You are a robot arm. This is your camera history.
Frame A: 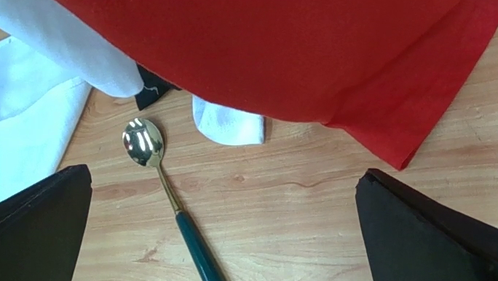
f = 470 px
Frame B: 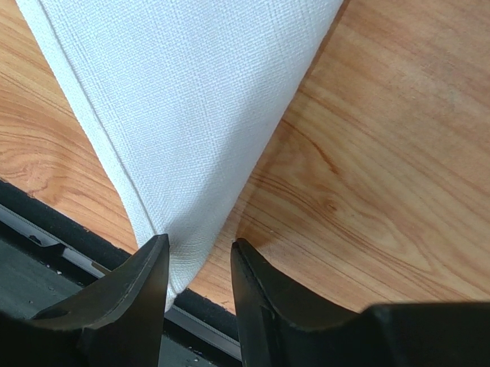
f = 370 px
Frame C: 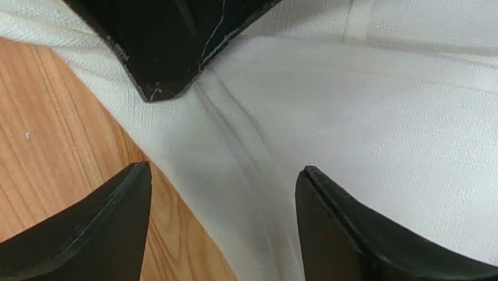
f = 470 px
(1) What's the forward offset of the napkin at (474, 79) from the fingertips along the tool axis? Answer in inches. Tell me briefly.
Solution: Still 2 inches.
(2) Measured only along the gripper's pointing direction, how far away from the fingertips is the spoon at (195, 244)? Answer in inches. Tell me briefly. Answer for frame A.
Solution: Approximately 3 inches.
